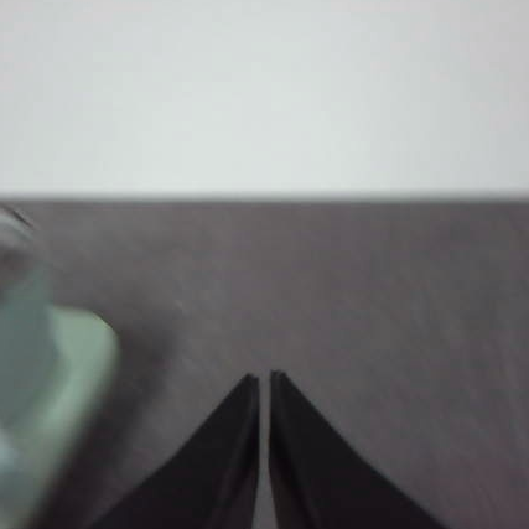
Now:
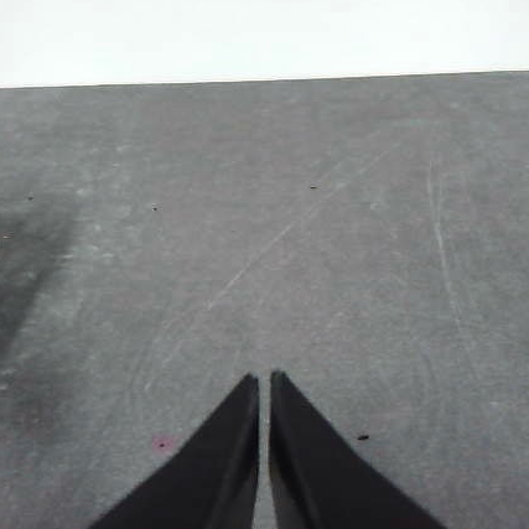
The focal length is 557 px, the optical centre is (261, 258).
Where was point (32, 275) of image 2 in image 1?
[135, 385]
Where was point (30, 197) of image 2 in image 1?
[134, 304]
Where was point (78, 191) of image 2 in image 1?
[175, 300]
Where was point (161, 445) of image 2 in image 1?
out of view
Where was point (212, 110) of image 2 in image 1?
[294, 221]
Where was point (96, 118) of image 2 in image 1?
[190, 224]
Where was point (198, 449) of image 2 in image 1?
on the gripper
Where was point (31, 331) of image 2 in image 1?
[135, 442]
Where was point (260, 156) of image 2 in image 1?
[338, 272]
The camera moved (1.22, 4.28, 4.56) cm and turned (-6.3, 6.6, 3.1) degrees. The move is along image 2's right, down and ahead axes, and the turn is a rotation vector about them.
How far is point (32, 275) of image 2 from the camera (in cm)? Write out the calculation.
Same point in image 1: (135, 385)
Lens distortion: small
Without the rotation = (135, 385) rotated by (6.3, -6.6, -3.1) degrees = (74, 333)
Parallax in y = 333 - 275 = 58 px
Pixels from centre = 333 - 258 = 75 px
Depth = (focal length * move down - pixels from centre * move ahead) / parallax = (557 * 4.28 - 75 * 4.56) / 58 = (2383.96 - 342) / 58 = 2041.96 / 58 = 35.2 cm
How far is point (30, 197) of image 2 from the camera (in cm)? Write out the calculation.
Same point in image 1: (134, 304)
Lens distortion: small
Without the rotation = (134, 304) rotated by (6.3, -6.6, -3.1) degrees = (66, 252)
Parallax in y = 252 - 197 = 55 px
Pixels from centre = 252 - 258 = -6 px
Depth = (focal length * move down - pixels from centre * move ahead) / parallax = (557 * 4.28 - (-6) * 4.56) / 55 = (2383.96 - (-27.36)) / 55 = 2411.32 / 55 = 43.8 cm
